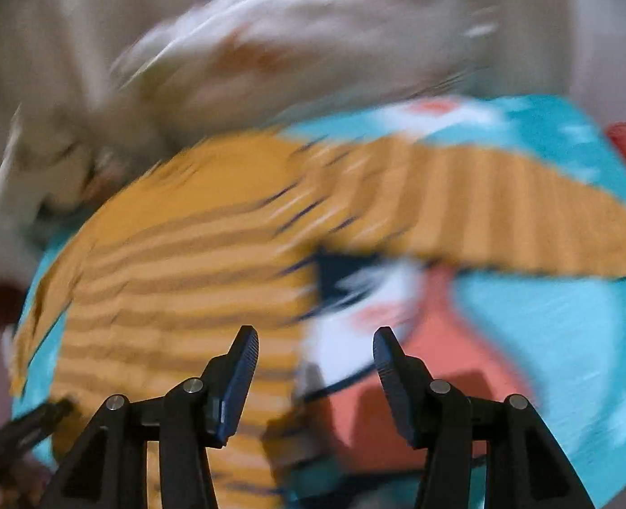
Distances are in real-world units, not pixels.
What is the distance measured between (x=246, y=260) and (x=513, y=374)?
9.63 inches

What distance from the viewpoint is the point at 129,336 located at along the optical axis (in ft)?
0.78

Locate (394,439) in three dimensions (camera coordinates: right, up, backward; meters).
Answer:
(0.056, -0.127, -0.153)

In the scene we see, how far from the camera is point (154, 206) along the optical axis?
354 millimetres

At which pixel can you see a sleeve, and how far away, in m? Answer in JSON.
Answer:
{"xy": [500, 211], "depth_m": 0.204}

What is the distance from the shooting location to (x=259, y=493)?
140 millimetres

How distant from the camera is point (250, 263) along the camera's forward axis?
0.25 m

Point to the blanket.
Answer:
(581,337)

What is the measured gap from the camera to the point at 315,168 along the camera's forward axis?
284mm

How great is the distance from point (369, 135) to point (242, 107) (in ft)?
0.54

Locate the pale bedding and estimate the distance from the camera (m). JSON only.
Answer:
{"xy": [311, 39], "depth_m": 0.230}

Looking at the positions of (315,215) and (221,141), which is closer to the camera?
(315,215)

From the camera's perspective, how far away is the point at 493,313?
0.17 meters

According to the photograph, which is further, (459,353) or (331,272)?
(331,272)

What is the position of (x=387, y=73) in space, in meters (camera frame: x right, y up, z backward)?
(0.089, 0.218, -0.272)

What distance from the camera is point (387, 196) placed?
250 millimetres

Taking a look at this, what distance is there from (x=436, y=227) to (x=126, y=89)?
16.17 inches

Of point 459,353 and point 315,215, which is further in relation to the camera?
point 315,215

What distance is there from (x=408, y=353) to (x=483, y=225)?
0.13 metres

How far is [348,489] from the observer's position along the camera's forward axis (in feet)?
0.47
